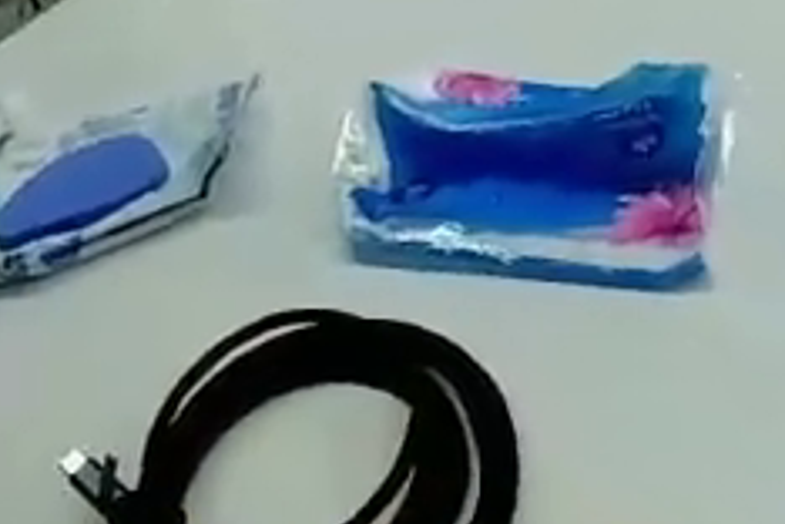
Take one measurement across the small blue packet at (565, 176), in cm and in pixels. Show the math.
Real size ~ 13.4 cm
Edge pixels: (340, 176), (716, 176)
Apparent size = 716 - 340 = 376 px
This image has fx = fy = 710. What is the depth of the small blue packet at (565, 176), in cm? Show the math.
Distance from the camera = focal length * real size / apparent size = 710 * 13.4 / 376 = 25.3 cm
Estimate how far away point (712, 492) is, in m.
0.153
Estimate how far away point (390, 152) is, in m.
0.267
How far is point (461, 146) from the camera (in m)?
0.258
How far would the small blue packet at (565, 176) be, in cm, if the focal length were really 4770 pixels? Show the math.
Distance from the camera = focal length * real size / apparent size = 4770 * 13.4 / 376 = 170.0 cm
